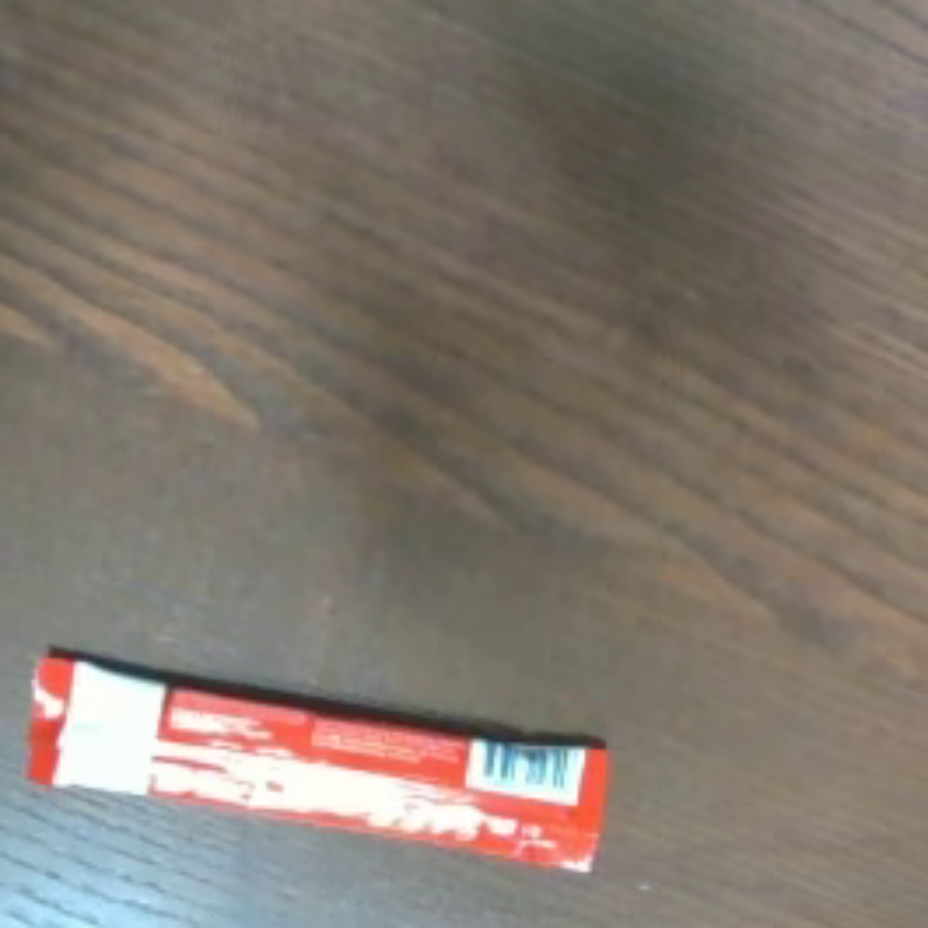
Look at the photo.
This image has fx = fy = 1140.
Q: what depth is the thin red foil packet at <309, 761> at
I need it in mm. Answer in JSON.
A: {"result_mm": 315}
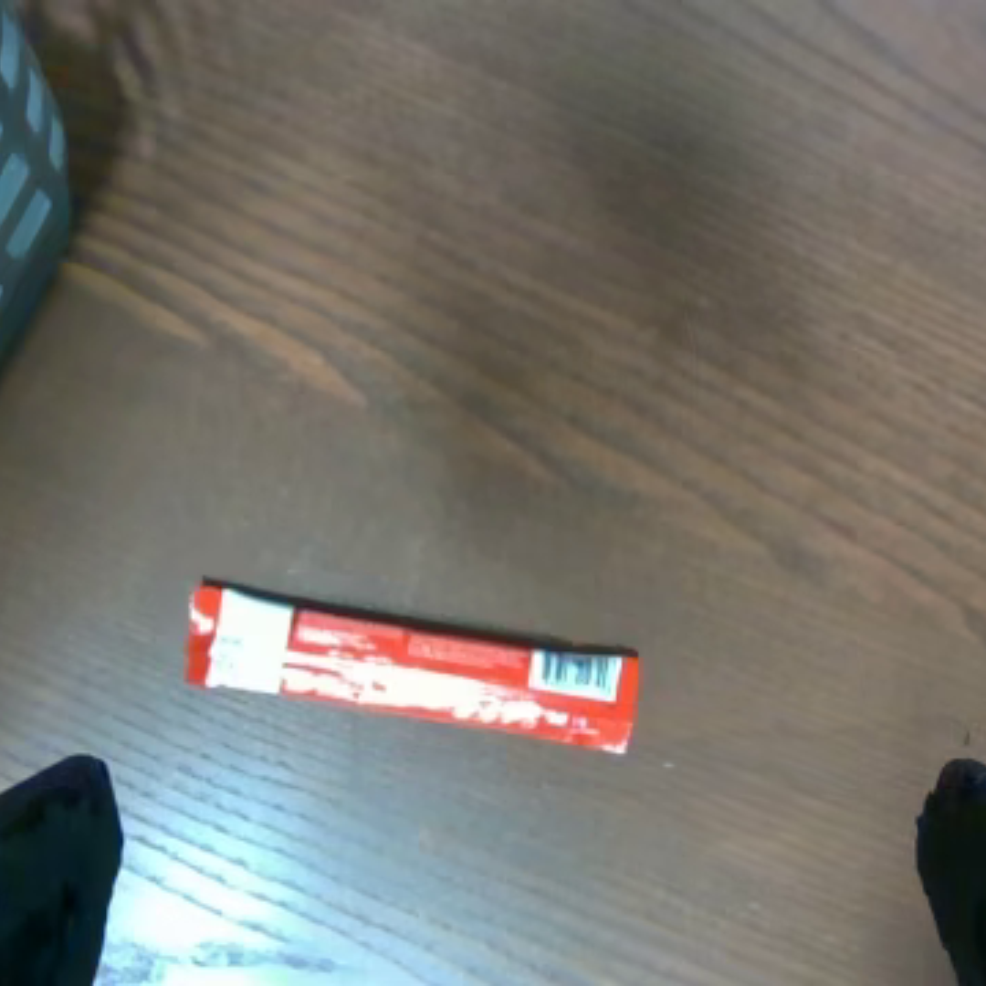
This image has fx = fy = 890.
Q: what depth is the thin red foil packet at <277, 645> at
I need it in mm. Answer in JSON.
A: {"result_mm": 312}
